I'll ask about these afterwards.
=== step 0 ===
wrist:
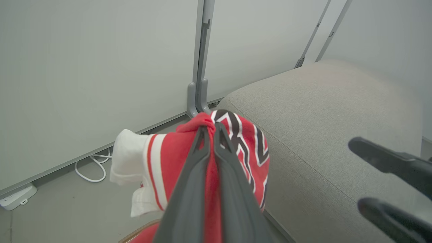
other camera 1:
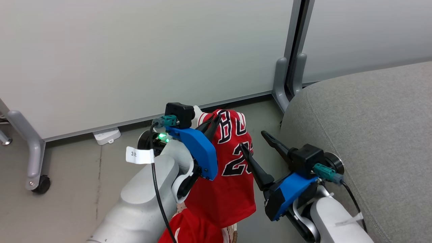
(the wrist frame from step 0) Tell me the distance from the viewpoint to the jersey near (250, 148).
113 millimetres.
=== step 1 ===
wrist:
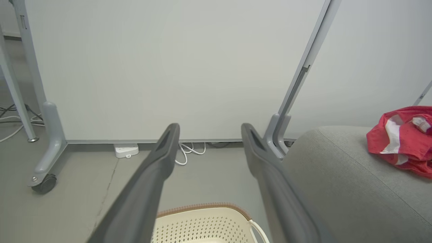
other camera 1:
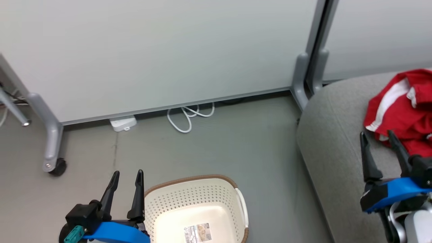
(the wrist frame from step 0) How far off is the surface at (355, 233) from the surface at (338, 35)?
1310 millimetres.
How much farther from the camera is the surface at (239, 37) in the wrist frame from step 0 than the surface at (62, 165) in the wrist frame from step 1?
183 millimetres.
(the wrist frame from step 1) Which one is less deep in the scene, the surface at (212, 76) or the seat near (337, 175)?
The seat near (337, 175).
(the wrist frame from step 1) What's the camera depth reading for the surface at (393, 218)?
329 millimetres.
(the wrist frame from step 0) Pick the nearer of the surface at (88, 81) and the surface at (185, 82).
The surface at (88, 81).
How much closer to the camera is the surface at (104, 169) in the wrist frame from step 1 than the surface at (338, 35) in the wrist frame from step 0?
513 millimetres.
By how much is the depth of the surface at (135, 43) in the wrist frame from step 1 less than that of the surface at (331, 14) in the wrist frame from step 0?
598 millimetres.
